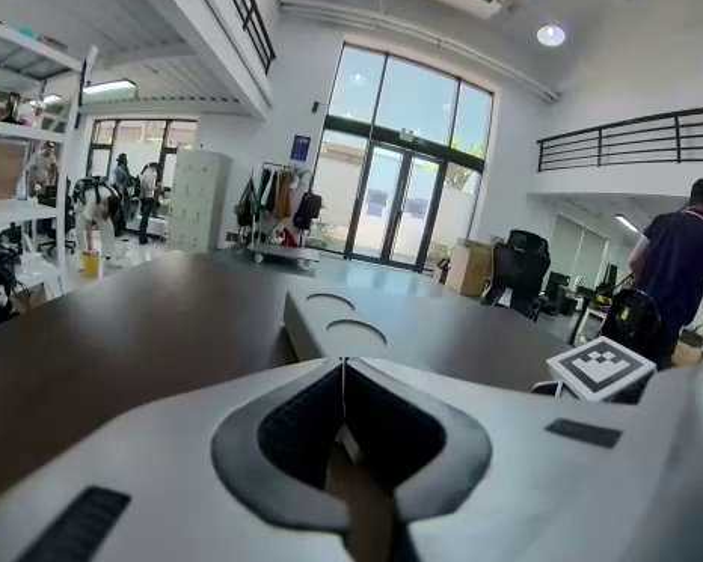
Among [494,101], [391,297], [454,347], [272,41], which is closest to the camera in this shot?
[454,347]

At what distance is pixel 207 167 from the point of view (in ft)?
10.19

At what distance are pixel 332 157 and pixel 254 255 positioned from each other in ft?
7.76

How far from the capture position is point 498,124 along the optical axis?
3.74 metres

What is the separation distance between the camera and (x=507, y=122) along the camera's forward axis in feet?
12.26

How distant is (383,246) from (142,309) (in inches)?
178.82

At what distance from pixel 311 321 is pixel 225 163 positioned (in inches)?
164.94

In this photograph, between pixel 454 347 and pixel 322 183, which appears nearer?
pixel 454 347

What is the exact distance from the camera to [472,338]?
51.3 centimetres

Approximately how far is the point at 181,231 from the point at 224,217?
0.81 m

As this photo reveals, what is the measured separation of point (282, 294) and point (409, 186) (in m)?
4.45

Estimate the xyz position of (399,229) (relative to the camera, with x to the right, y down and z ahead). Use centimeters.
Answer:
(99.2, -105.1, 458.8)

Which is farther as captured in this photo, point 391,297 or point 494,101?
point 494,101

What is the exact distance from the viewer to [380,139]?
153.92 inches

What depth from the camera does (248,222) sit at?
11.585 feet

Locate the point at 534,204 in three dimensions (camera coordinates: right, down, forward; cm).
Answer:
(435.4, -167.6, 436.7)

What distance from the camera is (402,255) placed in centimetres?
478.2

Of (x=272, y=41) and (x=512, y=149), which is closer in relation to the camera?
(x=272, y=41)

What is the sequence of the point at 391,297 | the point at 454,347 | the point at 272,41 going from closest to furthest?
the point at 454,347
the point at 391,297
the point at 272,41

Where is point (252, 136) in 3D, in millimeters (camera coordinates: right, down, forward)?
(-1785, -2567, 3376)

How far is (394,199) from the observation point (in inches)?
172.21

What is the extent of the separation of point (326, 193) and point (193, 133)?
301.7cm

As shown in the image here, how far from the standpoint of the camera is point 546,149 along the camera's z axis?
3.75m
